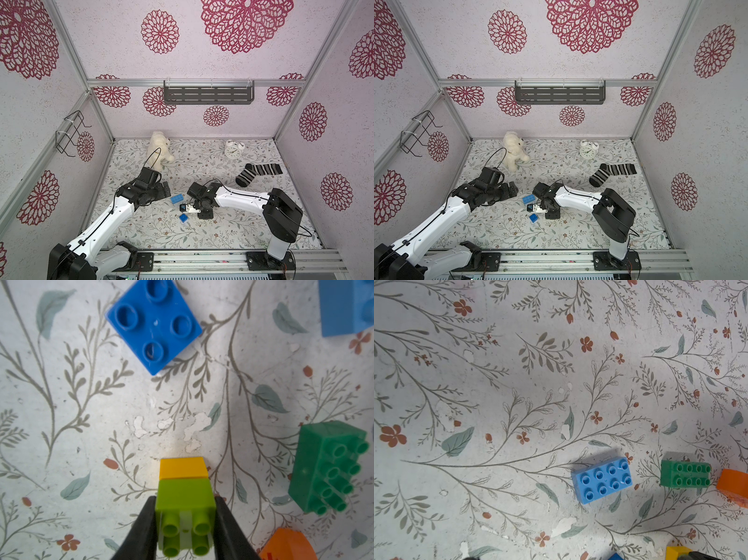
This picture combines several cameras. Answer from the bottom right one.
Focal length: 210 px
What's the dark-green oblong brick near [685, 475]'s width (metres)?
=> around 0.032m
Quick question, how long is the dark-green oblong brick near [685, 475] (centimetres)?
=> around 6.6cm
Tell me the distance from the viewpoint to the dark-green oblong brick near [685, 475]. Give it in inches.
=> around 10.5in
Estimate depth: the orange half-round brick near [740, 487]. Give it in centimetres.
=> around 29.2cm
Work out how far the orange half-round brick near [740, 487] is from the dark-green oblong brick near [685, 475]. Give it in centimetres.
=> around 9.6cm
